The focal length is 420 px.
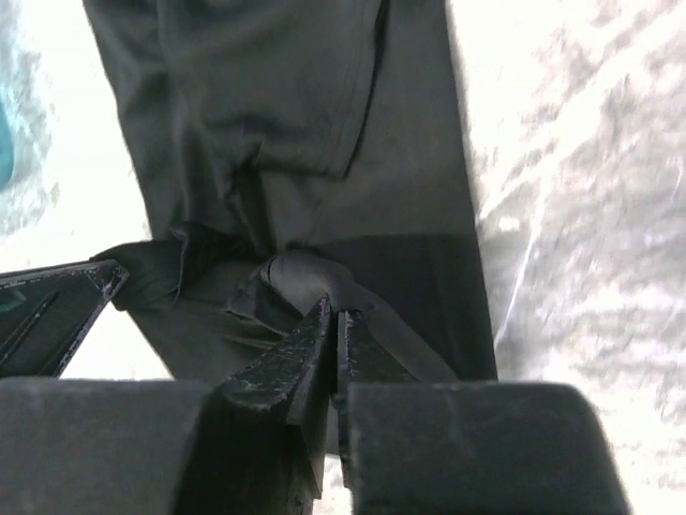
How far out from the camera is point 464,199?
204 millimetres

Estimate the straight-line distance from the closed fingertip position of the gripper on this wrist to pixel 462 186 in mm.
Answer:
95

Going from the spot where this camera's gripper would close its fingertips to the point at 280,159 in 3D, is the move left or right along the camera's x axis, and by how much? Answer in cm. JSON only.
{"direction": "left", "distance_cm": 3.4}

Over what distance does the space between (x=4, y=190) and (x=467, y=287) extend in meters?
0.41

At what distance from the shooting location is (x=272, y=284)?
0.23 m

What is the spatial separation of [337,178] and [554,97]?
110 mm

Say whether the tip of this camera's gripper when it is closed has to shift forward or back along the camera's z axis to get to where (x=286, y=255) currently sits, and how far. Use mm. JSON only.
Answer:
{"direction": "forward", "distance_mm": 78}

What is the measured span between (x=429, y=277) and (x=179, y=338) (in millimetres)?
163

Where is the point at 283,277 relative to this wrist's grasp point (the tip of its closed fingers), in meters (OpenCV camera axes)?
(-0.030, -0.007, 0.068)

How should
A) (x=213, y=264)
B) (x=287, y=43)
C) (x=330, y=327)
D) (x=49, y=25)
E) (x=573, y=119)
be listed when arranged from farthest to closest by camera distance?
(x=49, y=25), (x=213, y=264), (x=287, y=43), (x=573, y=119), (x=330, y=327)

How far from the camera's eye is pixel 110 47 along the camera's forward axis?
256 millimetres

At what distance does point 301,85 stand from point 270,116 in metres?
0.02

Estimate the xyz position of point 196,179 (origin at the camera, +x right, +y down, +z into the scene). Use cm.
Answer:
(-9.6, -4.7, 25.9)

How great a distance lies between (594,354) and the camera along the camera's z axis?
0.647 feet

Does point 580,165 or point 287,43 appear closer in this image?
point 580,165

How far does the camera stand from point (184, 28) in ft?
0.75

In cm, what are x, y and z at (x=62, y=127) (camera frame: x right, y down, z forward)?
(-22.1, -9.8, 31.8)

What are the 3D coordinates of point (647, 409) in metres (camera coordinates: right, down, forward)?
(0.137, 0.071, 0.193)

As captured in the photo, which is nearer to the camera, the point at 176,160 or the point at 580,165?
the point at 580,165

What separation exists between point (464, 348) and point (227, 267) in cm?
14.0

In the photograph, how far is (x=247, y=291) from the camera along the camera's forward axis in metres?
0.23

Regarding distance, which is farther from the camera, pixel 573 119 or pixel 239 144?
pixel 239 144

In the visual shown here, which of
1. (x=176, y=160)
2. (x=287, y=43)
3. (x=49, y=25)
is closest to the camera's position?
(x=287, y=43)

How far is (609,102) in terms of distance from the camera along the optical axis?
170mm

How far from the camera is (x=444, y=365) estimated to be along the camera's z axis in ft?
0.73

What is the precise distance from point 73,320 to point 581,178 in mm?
253

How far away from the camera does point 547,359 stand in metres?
0.21
